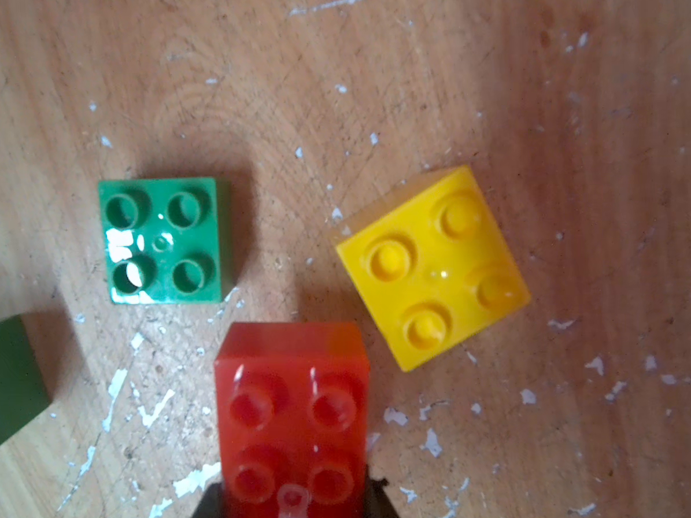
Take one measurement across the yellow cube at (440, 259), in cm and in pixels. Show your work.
Physical size ≈ 3.3 cm
Edge pixels: (364, 302), (498, 227)
Size in the image = √((498 - 364)² + (302 - 227)²) = 154 px
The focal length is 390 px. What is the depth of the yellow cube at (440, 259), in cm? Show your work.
Depth = focal length · physical size / size in the image = 390 · 3.3 / 154 = 8.4 cm
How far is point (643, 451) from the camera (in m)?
0.129
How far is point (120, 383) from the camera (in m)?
0.133
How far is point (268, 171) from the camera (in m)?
0.118
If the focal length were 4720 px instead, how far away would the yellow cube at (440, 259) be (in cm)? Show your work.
Depth = focal length · physical size / size in the image = 4720 · 3.3 / 154 = 101.1 cm
